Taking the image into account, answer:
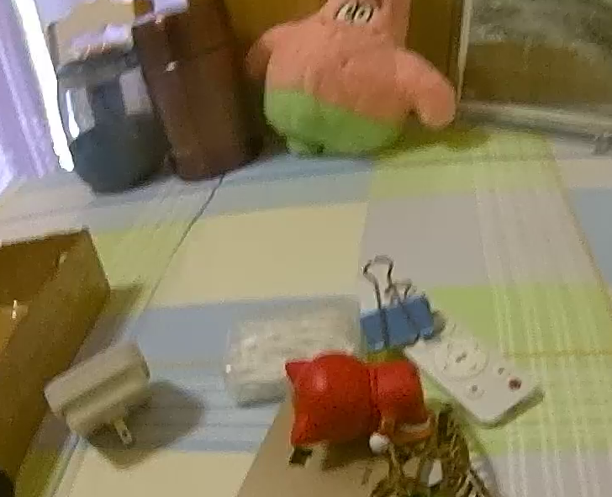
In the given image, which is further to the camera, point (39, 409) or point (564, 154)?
point (564, 154)

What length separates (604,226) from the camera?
0.453 m

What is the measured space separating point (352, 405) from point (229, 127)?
0.457 meters

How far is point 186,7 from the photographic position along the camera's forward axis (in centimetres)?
64.0

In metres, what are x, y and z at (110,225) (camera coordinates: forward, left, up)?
(0.658, 0.211, 0.030)

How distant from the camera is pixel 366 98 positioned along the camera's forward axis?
60.0cm

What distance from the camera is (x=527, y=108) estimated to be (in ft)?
2.021

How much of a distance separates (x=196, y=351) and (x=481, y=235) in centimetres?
23.2

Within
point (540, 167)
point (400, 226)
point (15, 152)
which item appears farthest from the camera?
point (15, 152)

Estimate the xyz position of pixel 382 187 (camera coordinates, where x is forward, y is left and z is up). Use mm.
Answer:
(581, -69, 57)

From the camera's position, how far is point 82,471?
1.162 feet

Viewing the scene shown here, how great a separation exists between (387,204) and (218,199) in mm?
187

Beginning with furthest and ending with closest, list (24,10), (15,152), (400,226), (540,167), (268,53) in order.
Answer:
1. (15,152)
2. (24,10)
3. (268,53)
4. (540,167)
5. (400,226)

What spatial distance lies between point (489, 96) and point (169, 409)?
1.519 ft

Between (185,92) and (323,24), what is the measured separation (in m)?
0.160

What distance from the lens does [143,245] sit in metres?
0.595

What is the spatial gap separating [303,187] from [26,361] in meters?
0.318

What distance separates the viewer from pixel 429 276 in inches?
17.41

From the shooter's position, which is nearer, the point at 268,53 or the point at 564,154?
the point at 564,154

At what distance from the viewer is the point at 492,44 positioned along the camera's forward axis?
2.044 feet

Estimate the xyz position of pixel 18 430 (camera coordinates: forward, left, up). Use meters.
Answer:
(0.378, 0.198, -0.110)

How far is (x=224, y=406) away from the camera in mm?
374

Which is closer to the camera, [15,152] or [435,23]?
[435,23]
